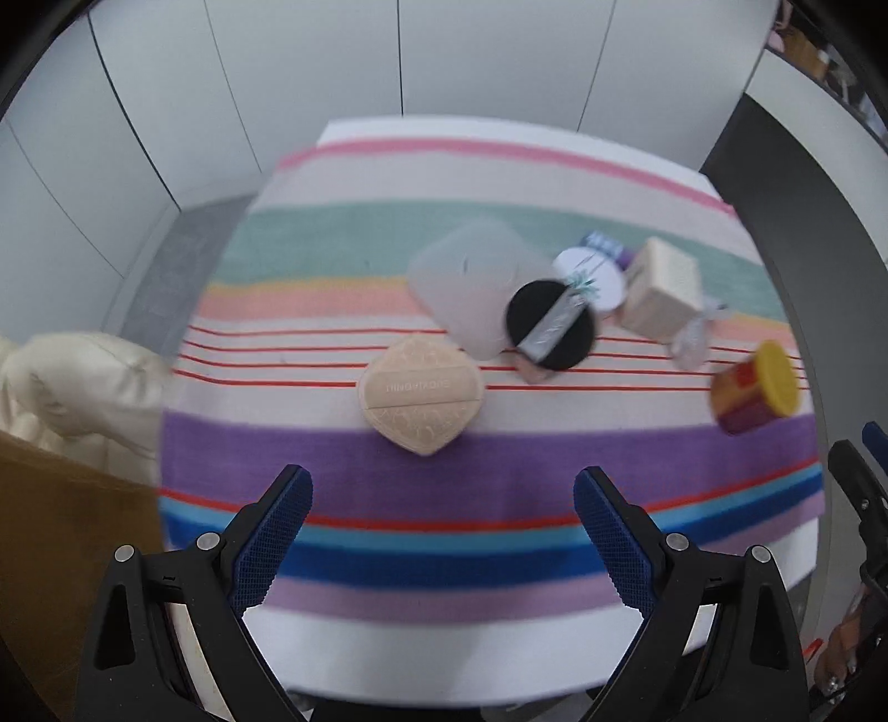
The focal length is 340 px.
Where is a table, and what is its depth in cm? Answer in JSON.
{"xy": [499, 638], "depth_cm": 14.6}
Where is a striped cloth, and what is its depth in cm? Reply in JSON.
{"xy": [499, 466], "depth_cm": 18.3}
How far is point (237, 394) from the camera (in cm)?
19.3
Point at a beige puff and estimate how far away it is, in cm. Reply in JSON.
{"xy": [420, 395], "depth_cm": 18.3}
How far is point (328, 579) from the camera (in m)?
0.16
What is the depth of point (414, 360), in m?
0.19
